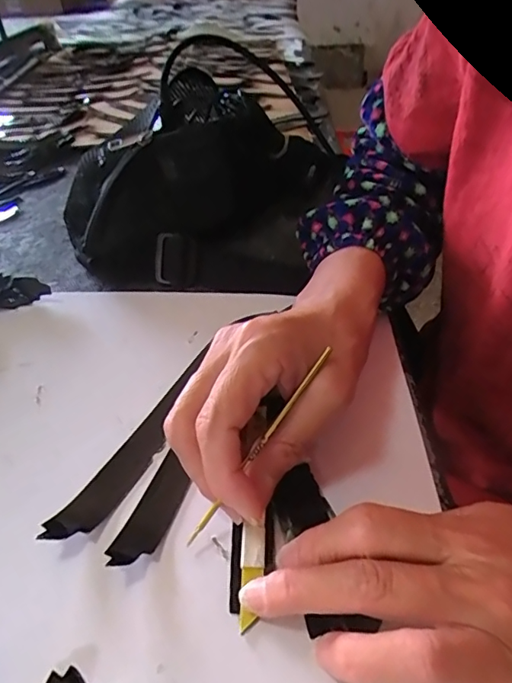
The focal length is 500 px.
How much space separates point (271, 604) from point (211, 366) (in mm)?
98

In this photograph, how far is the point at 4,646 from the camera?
0.191 m

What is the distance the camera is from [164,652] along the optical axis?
188 millimetres

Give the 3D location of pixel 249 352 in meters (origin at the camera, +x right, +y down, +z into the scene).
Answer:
(-0.003, 0.005, 0.208)

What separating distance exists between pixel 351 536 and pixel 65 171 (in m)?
0.512

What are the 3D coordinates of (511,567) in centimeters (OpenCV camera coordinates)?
(9.0, 7.9, 17.5)

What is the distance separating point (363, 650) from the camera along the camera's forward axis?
0.161 meters

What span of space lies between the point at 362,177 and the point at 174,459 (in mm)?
241

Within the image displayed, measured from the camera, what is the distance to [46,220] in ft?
1.513

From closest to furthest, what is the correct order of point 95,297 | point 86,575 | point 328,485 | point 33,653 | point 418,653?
point 418,653
point 33,653
point 86,575
point 328,485
point 95,297

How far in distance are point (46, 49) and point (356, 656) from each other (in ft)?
4.009

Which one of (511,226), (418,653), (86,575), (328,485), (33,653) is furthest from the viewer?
(511,226)

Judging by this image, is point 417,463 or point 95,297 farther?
point 95,297

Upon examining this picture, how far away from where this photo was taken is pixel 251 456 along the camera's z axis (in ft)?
0.711

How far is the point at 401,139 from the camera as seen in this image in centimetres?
33.5

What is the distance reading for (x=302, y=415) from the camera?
0.221 m

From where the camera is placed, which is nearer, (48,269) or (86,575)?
(86,575)

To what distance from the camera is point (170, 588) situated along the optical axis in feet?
0.679

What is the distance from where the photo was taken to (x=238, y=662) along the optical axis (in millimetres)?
185

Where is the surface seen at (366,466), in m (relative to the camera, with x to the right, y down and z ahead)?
(0.056, 0.063, 0.252)

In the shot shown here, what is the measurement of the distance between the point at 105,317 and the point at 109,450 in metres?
0.127

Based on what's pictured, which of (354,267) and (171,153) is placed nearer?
(354,267)

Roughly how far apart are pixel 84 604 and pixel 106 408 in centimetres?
10.9
